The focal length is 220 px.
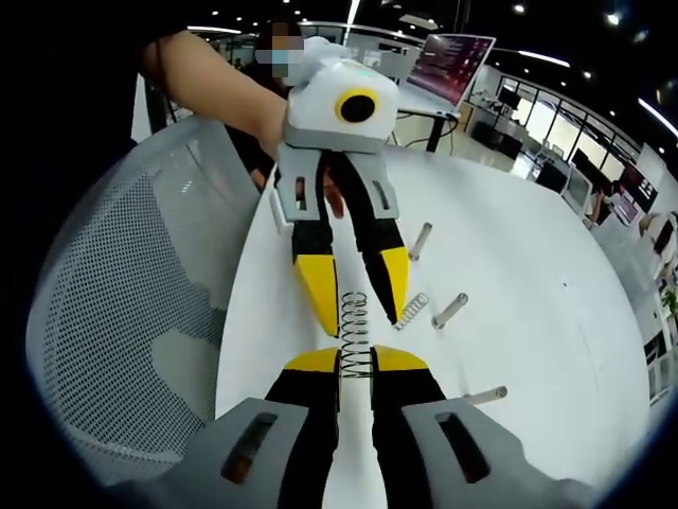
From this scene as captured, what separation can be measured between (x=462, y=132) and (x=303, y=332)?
5.323 metres

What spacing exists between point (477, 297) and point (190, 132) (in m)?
0.429

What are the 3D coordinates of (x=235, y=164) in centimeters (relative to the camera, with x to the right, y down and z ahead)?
(-17.2, -12.8, 29.4)

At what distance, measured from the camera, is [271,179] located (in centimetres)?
38.5

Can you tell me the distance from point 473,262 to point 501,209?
25.2 cm

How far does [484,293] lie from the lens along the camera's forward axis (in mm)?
268

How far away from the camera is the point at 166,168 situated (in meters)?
0.173

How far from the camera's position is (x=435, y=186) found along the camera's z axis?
45.1cm

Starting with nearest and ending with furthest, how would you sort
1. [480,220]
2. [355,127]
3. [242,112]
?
[355,127] → [242,112] → [480,220]

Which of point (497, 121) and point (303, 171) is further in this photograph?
point (497, 121)

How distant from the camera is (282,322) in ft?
0.692

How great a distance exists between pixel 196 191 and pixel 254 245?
10.5 cm

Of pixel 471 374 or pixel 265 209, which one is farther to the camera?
pixel 265 209

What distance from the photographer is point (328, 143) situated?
14.4cm

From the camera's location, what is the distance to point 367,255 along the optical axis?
0.150 metres

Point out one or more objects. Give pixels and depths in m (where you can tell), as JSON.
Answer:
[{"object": "mesh chair", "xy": [139, 287]}, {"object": "pin", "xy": [450, 310], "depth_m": 0.204}, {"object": "spring", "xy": [355, 330]}]

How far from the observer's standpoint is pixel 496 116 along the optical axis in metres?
3.432

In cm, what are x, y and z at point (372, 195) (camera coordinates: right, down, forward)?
(1.6, -3.7, 15.2)
